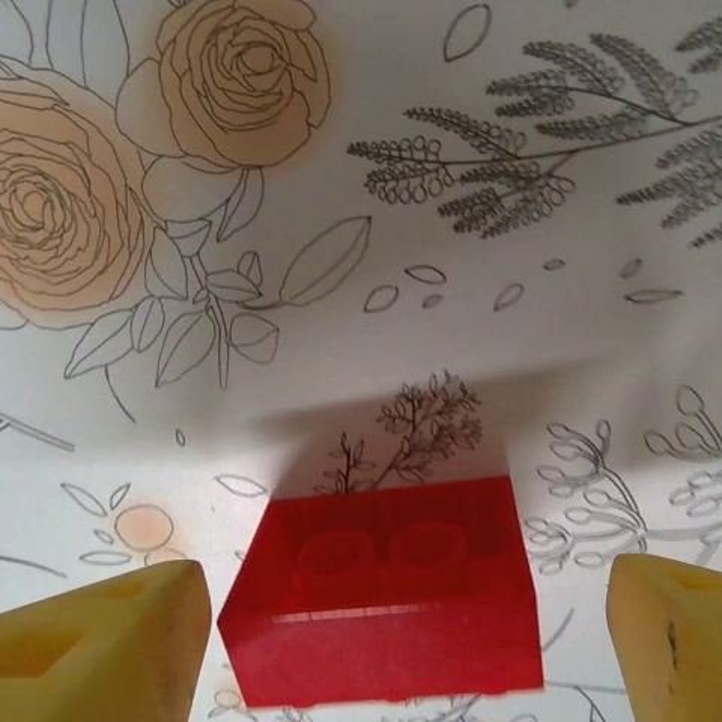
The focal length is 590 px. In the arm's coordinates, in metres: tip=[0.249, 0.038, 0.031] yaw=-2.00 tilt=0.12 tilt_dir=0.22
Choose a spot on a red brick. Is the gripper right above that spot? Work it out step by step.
Red brick: pixel (382, 609)
Going straight down, the gripper lands at: (409, 584)
Error right in the picture: about -0.003 m
Error up in the picture: about 0.002 m
Picture right, in the arm's axes = (cos(yaw), sin(yaw)) = (cos(-2.00), sin(-2.00)) = (-0.416, -0.909)
Picture up, in the arm's axes = (-sin(yaw), cos(yaw)) = (0.909, -0.416)
Move = error right * picture right + error up * picture up = -0.003 * (-0.416, -0.909) + 0.002 * (0.909, -0.416) = (0.003, 0.002) m
Goal = tip + move = (0.249, 0.038) + (0.003, 0.002) = (0.252, 0.040) m
Length of the move = sqrt(0.003^2 + 0.002^2) = 0.004 m
Lined up (within 0.02 m)? 0.004 < 0.02, so yes
